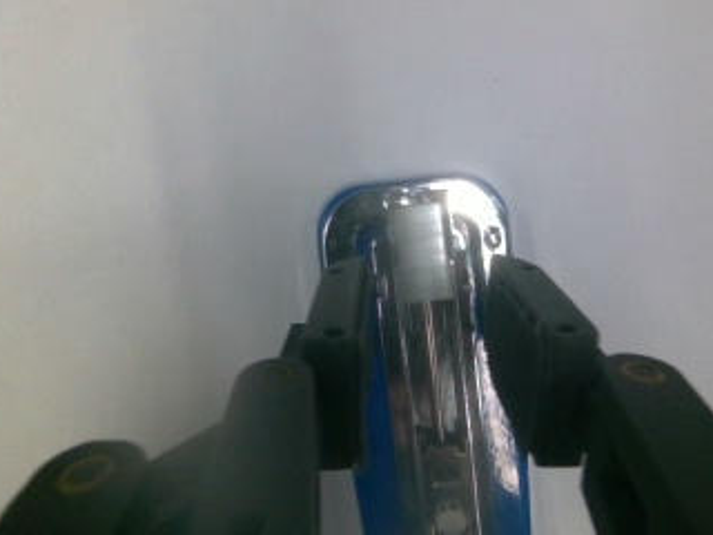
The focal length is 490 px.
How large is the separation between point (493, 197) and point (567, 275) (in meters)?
0.038

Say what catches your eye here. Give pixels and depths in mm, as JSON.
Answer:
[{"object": "stapler", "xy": [420, 239], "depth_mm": 124}]

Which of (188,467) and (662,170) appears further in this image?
(662,170)

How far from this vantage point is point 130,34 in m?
0.158

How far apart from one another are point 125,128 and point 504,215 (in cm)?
12.2

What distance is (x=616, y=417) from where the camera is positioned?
0.198 feet

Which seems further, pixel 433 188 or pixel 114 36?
pixel 114 36

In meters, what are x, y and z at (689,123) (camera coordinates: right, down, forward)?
(0.106, -0.046, 0.147)

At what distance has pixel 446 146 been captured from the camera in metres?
0.152

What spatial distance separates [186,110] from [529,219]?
115 mm

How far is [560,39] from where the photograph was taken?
5.89 inches

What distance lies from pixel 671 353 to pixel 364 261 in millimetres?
106

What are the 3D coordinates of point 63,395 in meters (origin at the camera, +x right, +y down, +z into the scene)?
(-0.094, 0.041, 0.161)

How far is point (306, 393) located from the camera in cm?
6.7

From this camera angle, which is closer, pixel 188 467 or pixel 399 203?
pixel 188 467

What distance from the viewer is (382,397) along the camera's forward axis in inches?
4.95

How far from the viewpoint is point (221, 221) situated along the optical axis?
0.157 metres

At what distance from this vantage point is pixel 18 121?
0.527 ft
